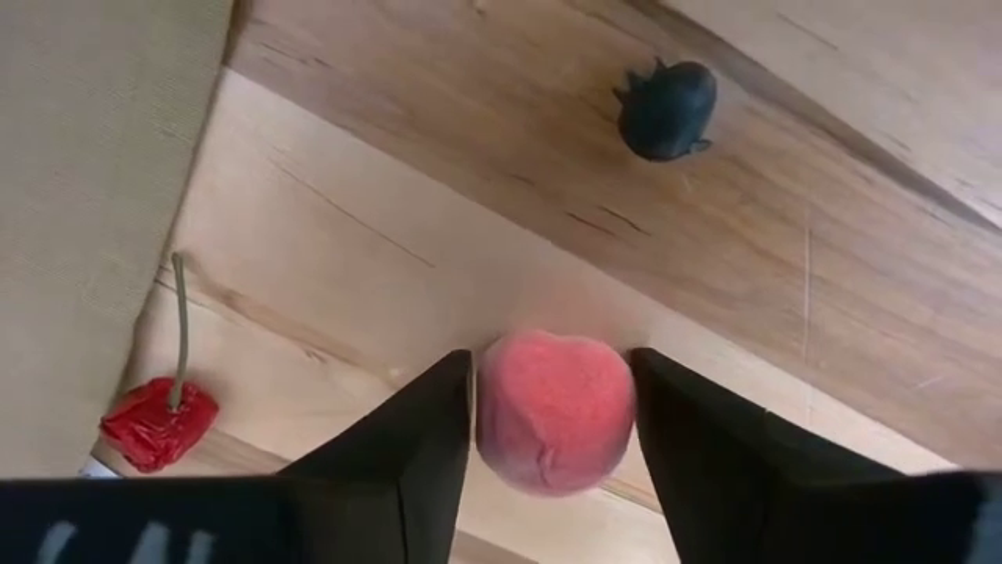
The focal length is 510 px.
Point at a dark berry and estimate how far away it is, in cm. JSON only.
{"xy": [667, 108], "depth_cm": 7.6}
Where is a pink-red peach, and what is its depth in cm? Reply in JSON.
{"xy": [555, 411], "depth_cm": 9.1}
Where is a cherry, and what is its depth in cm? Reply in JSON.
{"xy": [157, 422], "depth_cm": 11.1}
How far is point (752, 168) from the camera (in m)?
0.090
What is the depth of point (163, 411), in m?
0.112
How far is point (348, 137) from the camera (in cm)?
9.3
